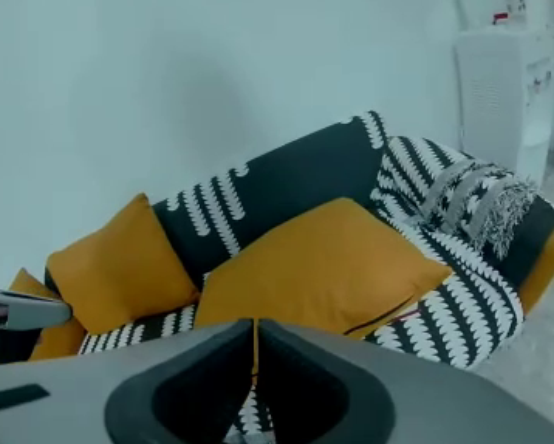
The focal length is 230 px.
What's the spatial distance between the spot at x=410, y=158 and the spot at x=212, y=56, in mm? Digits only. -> 672
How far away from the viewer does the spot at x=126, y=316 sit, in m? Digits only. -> 0.688
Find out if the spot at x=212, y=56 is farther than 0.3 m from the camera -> Yes.
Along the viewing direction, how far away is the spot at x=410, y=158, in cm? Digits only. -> 63.3
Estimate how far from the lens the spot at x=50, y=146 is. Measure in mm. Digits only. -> 603
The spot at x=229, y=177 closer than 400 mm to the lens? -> No.
